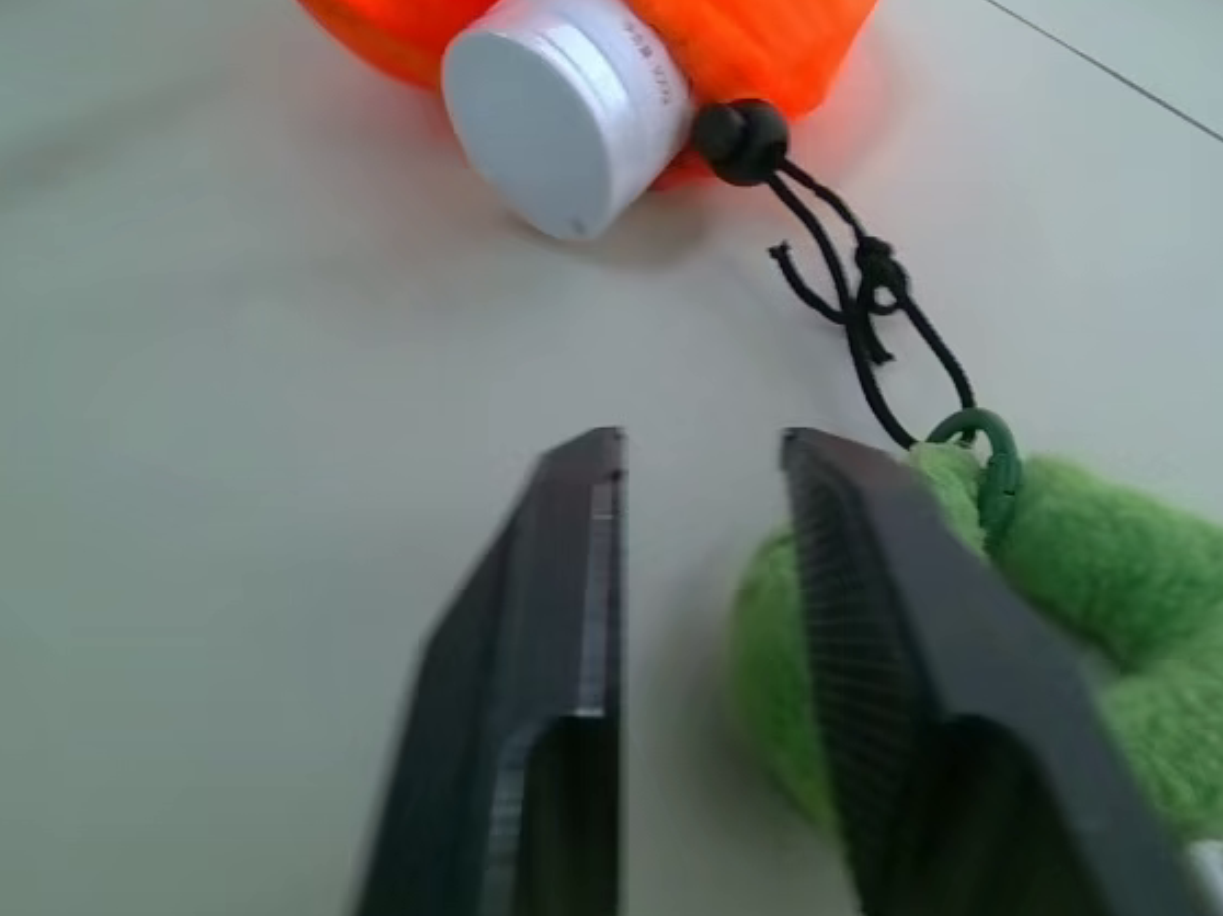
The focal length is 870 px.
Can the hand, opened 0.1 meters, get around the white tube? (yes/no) yes
